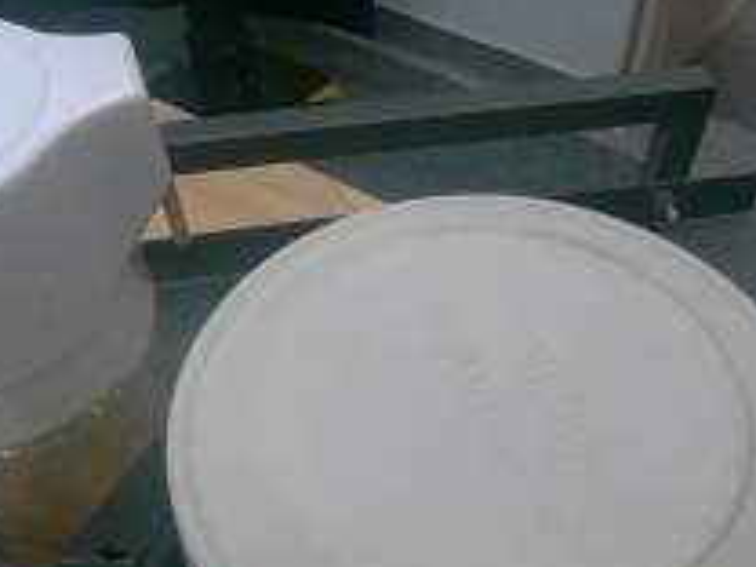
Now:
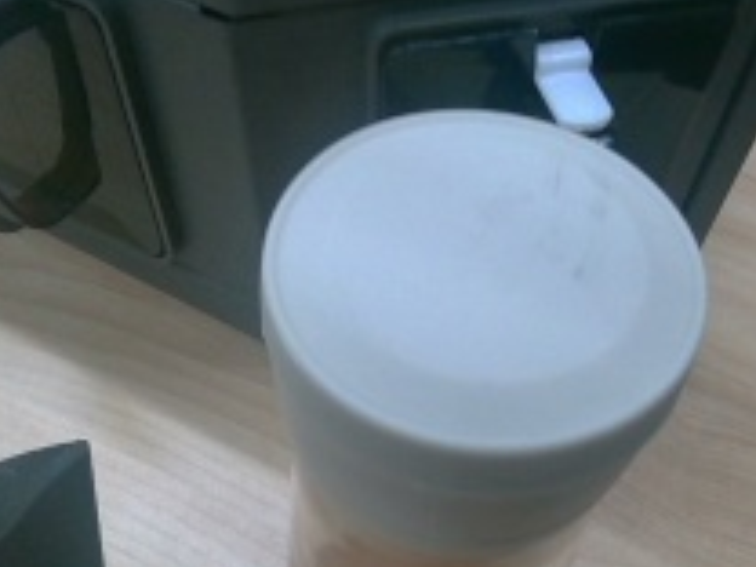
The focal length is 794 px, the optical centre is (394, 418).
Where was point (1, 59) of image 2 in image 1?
out of view
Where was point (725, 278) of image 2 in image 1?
out of view
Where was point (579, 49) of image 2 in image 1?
out of view
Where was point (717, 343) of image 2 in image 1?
out of view
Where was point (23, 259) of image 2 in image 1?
out of view
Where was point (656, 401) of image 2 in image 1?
moved
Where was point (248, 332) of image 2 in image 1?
out of view
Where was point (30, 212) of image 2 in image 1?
out of view
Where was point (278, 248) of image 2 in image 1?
moved
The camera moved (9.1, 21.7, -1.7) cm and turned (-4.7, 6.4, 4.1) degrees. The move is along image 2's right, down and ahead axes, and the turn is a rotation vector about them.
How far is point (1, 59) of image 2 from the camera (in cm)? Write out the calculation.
In image 1: out of view, so can't triangulate
Depth by eye ≈ 17.1 cm
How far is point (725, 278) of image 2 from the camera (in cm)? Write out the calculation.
In image 1: out of view, so can't triangulate
Depth by eye ≈ 26.1 cm
